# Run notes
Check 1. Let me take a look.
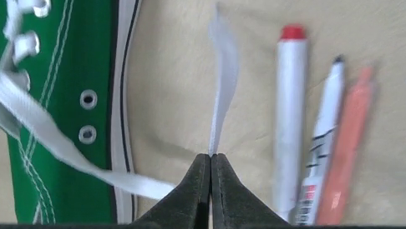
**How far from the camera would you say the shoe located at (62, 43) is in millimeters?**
160 millimetres

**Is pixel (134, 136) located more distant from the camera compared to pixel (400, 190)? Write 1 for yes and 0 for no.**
1

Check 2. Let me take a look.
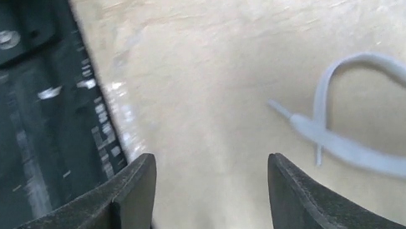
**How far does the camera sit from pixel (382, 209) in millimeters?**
200 millimetres

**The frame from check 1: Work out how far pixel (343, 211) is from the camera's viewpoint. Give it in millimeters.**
177 millimetres

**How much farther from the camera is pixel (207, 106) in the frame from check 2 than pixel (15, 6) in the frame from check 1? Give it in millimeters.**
76 millimetres

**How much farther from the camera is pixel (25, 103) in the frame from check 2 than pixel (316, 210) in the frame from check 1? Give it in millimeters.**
81 millimetres

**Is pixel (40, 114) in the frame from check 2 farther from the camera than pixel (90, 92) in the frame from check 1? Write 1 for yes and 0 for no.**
1

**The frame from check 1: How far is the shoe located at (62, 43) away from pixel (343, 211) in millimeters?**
154 millimetres

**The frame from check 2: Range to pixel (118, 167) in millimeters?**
239 millimetres

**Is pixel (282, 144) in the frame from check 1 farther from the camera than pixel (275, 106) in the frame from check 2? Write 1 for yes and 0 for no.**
0

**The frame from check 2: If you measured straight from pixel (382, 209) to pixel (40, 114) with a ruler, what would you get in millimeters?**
228 millimetres

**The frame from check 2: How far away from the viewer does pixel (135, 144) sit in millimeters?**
241 millimetres

